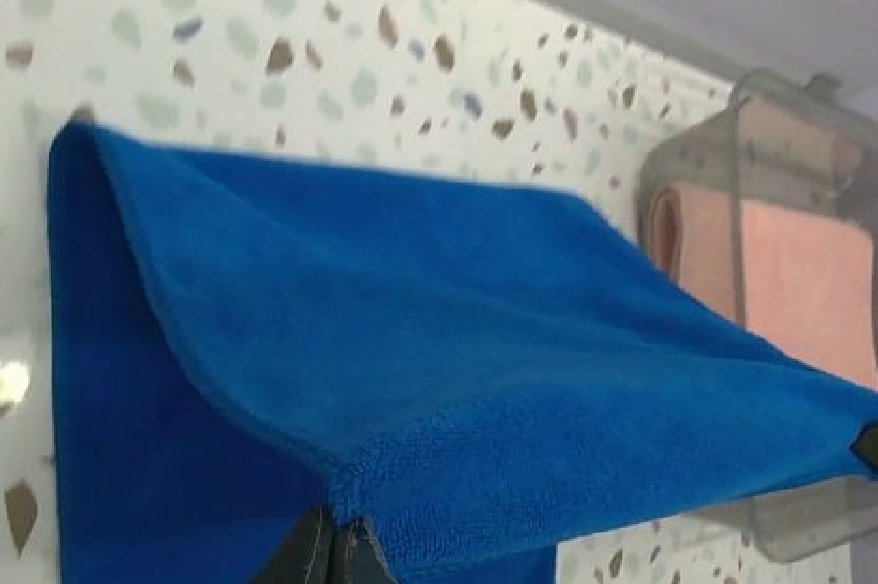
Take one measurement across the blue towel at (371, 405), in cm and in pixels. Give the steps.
Real size ~ 33.0 cm
Opposite edges: (55, 393), (861, 425)
Size in pixels = sqrt((861 - 55)**2 + (425 - 393)**2) = 807 px
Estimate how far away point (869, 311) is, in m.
0.697
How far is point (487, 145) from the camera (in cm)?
42.9
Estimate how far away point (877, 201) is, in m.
0.706
